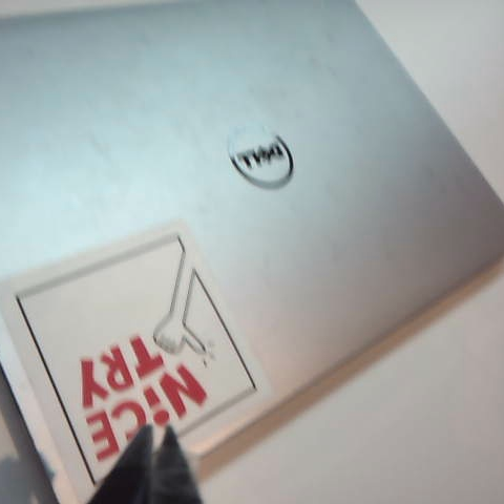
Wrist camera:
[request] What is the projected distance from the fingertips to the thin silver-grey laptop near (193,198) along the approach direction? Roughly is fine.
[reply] 6in along the approach axis.
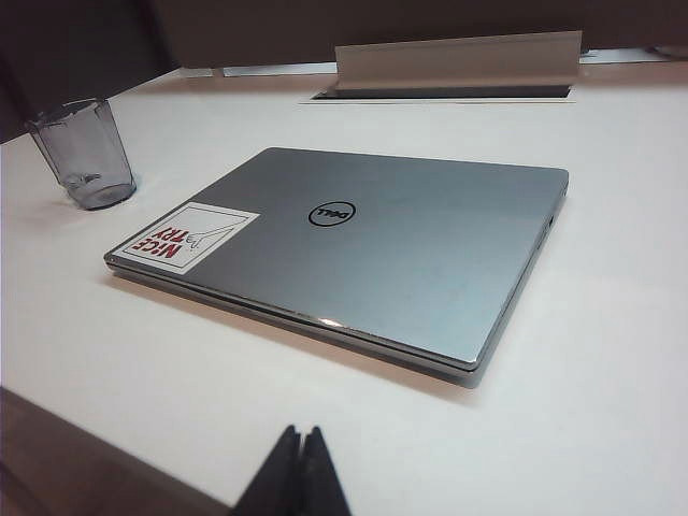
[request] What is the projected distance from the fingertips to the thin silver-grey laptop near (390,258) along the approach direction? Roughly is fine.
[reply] 9in along the approach axis.
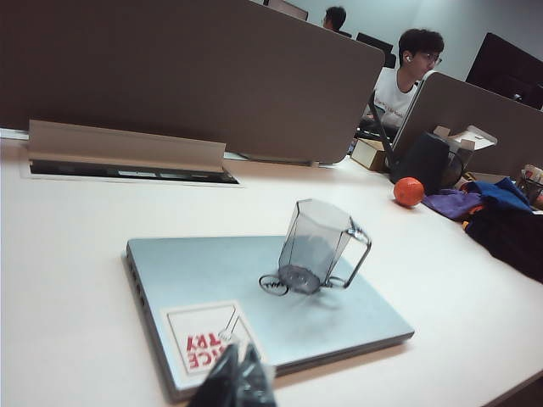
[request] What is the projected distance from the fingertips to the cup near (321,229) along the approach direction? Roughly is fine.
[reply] 13in along the approach axis.
